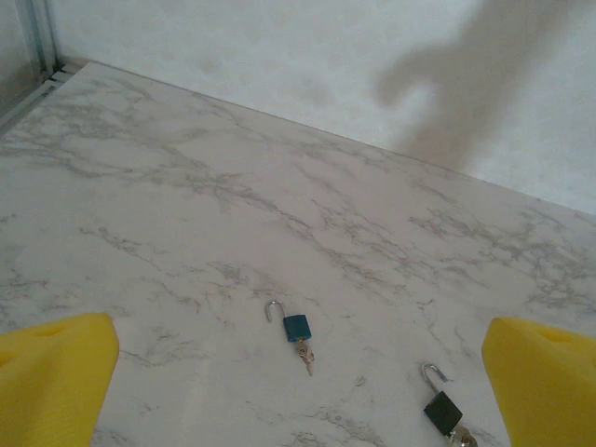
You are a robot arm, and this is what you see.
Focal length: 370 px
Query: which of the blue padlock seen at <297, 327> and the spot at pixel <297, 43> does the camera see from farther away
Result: the spot at pixel <297, 43>
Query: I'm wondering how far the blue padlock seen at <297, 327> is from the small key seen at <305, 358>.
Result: about 0.031 m
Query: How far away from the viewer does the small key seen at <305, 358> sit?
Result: about 0.362 m
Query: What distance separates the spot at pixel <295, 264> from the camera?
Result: about 0.440 m
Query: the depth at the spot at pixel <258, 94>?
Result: about 0.613 m
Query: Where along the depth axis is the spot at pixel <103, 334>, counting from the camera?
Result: about 0.090 m
